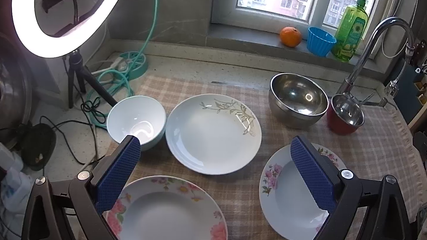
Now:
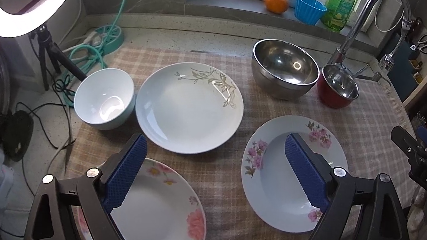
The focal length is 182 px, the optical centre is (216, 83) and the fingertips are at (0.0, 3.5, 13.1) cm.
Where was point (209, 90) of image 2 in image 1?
[231, 119]
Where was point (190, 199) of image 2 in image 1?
[214, 213]
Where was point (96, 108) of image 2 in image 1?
[127, 130]
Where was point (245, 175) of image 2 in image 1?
[262, 193]
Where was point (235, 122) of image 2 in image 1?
[254, 149]
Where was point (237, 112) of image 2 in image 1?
[256, 140]
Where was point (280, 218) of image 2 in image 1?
[292, 231]
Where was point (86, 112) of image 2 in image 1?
[118, 133]
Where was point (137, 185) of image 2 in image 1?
[165, 201]
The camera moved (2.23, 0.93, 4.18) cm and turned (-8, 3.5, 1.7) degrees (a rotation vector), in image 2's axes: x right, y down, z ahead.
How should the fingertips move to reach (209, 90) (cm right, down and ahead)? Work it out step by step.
In image 1: (231, 119)
Lens distortion: small
Corrected for the turn = (231, 119) rotated by (8, -3.5, -1.7) degrees = (220, 93)
Parallax in x = 220 - 209 = 11 px
Pixels from centre = 220 - 216 = 4 px
Depth = (focal length * move right - pixels from centre * move ahead) / parallax = (182 * 2.23 - 4 * 4.18) / 11 = (405.86 - 16.72) / 11 = 389.14 / 11 = 35.4 cm
Right of the camera = (x - centre x) * depth / focal length = (209 - 216) * 35.4 / 182 = -1.4 cm
Down from the camera = (y - centre y) * depth / focal length = (90 - 83) * 35.4 / 182 = 1.4 cm
Offset = (right, down, depth) - fingertips = (-1.4, 1.4, 35.4) - (0.0, 3.5, 13.1) = (-1.4, -2.1, 22.3) cm
Between the fingers? no
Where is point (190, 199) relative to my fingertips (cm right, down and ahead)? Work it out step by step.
In image 1: (214, 213)
Lens distortion: too large to triangulate
Estimated depth ≈ 19.5 cm
Right of the camera ≈ -3.3 cm
Down from the camera ≈ 14.7 cm
Offset = (right, down, depth) - fingertips = (-3.3, 14.7, 19.5) - (0.0, 3.5, 13.1) = (-3.3, 11.2, 6.4) cm
Between the fingers? no
